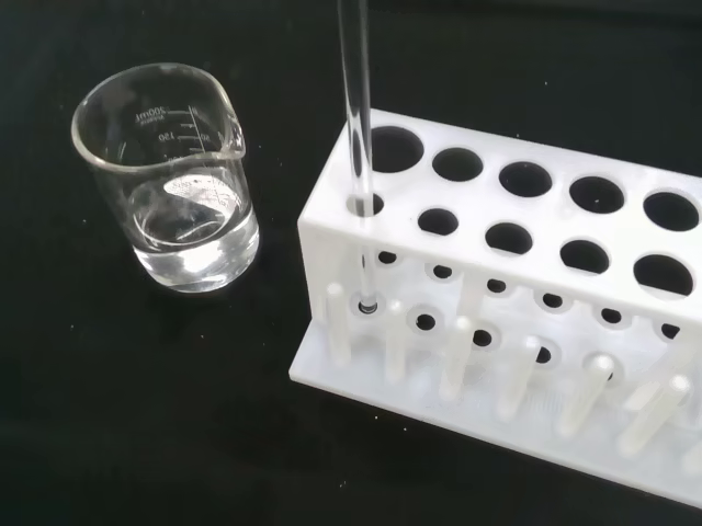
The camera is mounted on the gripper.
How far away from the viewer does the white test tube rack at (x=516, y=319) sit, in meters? 0.333 metres from the camera.
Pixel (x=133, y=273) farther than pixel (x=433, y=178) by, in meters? Around 0.084 metres, I think.
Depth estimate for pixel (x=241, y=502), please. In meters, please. Close to 0.292 metres.
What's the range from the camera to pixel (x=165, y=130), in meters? Estimated at 0.335 metres.
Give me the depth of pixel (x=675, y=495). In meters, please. The depth is 0.284 metres.
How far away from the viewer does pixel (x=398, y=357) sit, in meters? I'd estimate 0.300 metres.
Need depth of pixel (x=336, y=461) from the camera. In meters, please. Looks like 0.301 metres.
